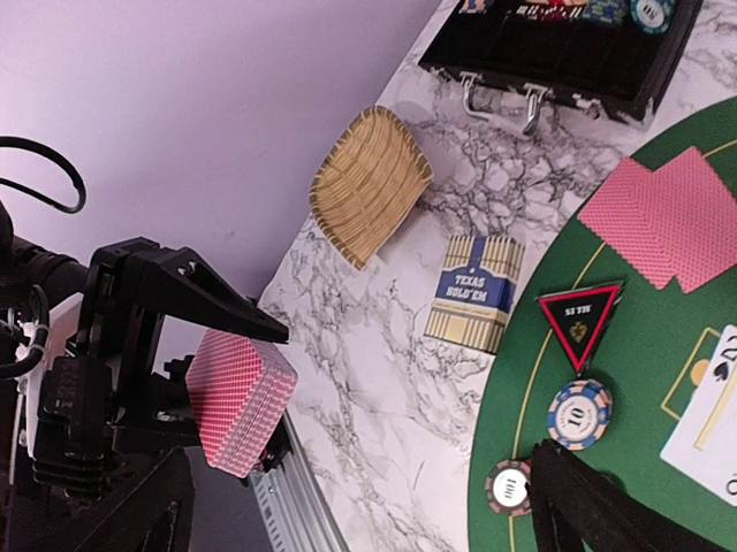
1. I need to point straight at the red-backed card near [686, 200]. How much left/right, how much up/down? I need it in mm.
218 to the right, 44 up
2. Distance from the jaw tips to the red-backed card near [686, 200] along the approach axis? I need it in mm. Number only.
137
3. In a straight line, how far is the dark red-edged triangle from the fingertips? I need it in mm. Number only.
204
